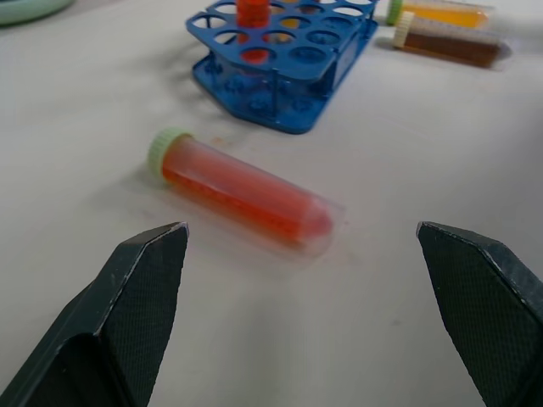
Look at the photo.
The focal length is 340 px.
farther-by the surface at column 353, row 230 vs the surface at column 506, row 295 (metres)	0.124
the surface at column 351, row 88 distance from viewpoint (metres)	0.297
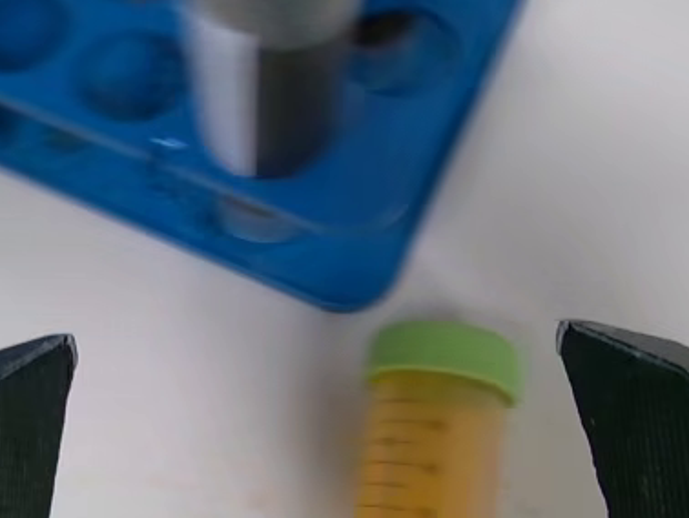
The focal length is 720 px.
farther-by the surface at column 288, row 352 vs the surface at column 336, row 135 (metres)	0.030
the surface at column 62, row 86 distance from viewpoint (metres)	0.165
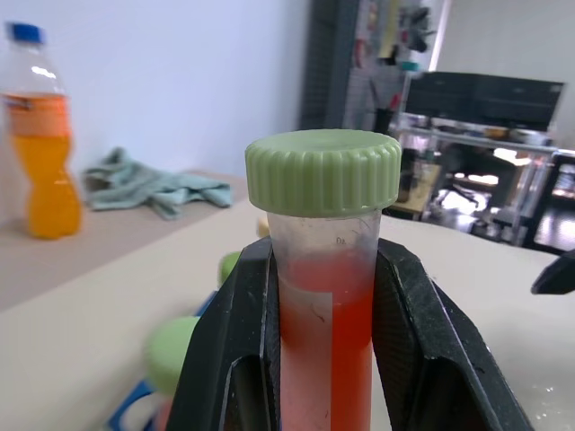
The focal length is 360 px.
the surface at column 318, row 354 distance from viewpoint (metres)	0.083
